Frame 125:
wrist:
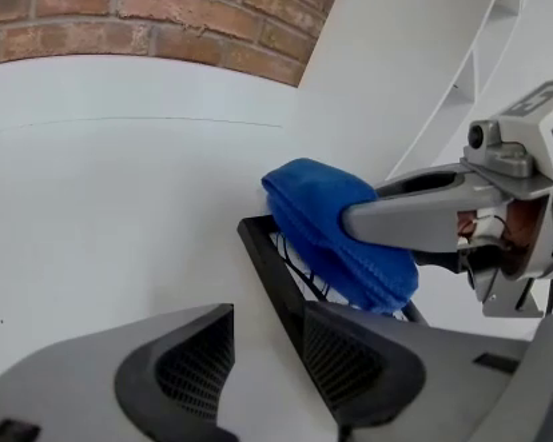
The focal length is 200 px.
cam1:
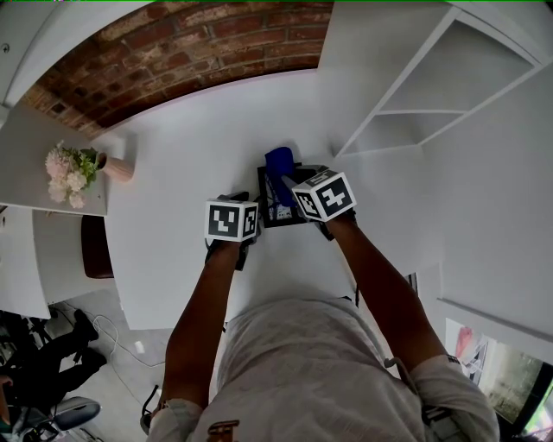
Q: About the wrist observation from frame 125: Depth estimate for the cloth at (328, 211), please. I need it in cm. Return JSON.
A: {"answer_cm": 13.6}
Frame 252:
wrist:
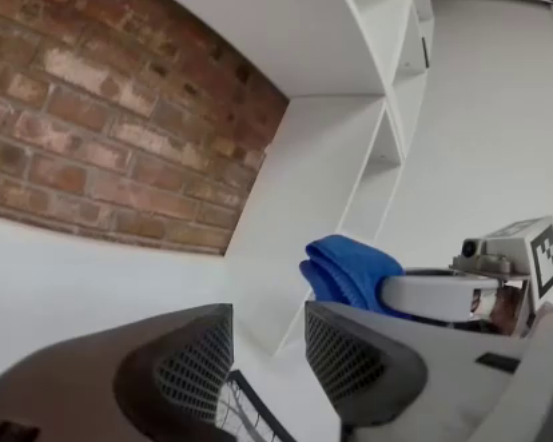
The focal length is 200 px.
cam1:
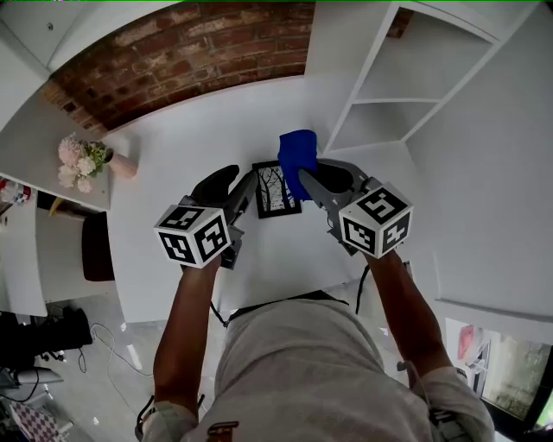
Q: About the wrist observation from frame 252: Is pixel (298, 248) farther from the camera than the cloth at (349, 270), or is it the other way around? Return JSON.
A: {"answer": "pixel (298, 248)"}
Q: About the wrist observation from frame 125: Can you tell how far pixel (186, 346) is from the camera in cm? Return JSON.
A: {"answer_cm": 7.0}
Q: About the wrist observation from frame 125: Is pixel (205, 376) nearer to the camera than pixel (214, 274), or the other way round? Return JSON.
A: {"answer": "pixel (205, 376)"}
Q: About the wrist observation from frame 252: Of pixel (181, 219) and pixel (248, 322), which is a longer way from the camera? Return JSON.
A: {"answer": "pixel (181, 219)"}
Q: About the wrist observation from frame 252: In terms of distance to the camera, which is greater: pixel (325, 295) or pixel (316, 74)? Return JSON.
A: {"answer": "pixel (316, 74)"}
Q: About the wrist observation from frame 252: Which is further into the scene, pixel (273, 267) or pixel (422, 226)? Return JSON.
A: {"answer": "pixel (422, 226)"}
